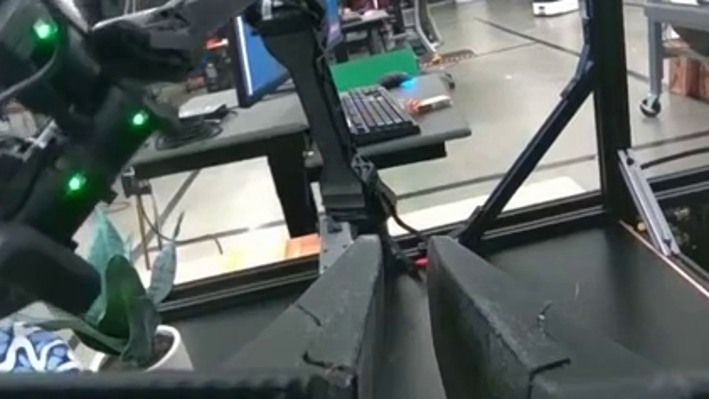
> Measure the straight-line distance from the point at (410, 238) to the point at (327, 133). [meters] Answer in JSON.
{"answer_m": 0.24}
> Tell me the distance from the camera to the point at (250, 138). [meters] Answer in JSON.
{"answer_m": 1.16}
> What's the range from the camera to the point at (410, 238)? [meters] Answer in JSON.
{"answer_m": 0.83}
> Checking: how far is the point at (143, 342) from my camera right now? [meters] Answer in JSON.
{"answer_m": 0.58}
> Give me the depth of the point at (300, 86). [meters] Answer in JSON.
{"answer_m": 0.65}
> In terms of distance from the camera, does the point at (278, 187) exceed the point at (327, 133)? Answer in JSON.
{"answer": true}
